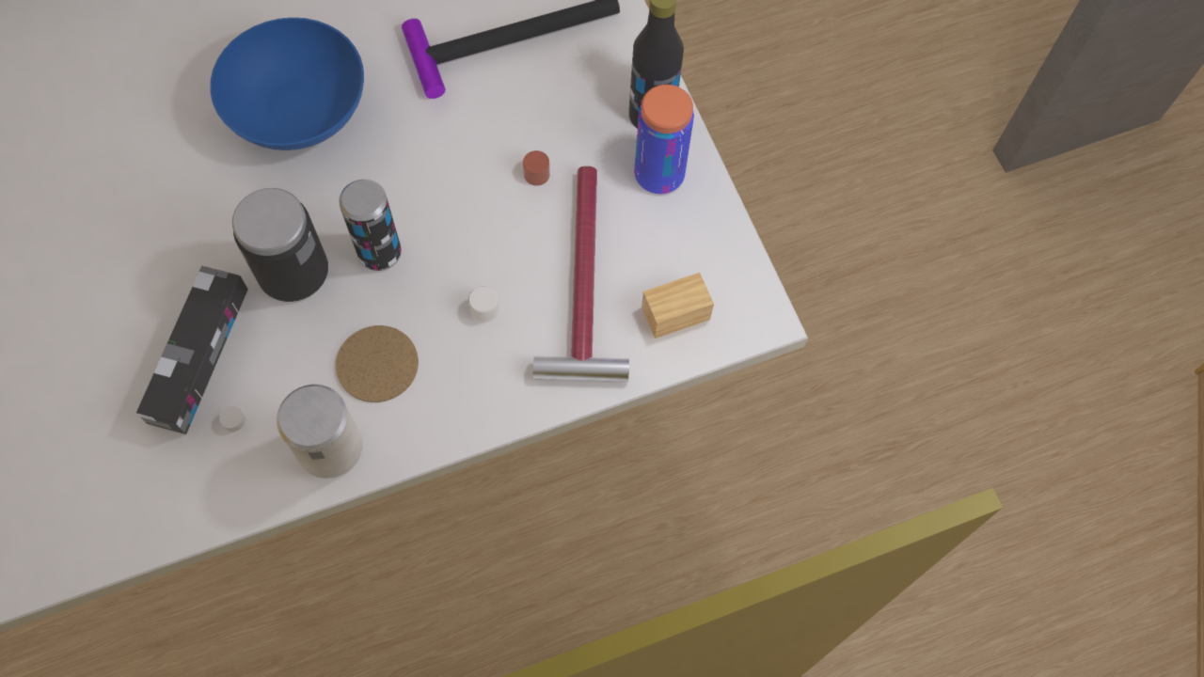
Please give distance of the bottle at x=655, y=55 from the cap at x=232, y=418.
=> 0.64 meters
camera to the block at x=677, y=305 distance pls
=> 1.43 meters
Quick one: depth of the cap at x=232, y=418?
=> 1.40 meters
What's the distance to the bottle at x=655, y=55 from the camera position?
=> 1.43 meters
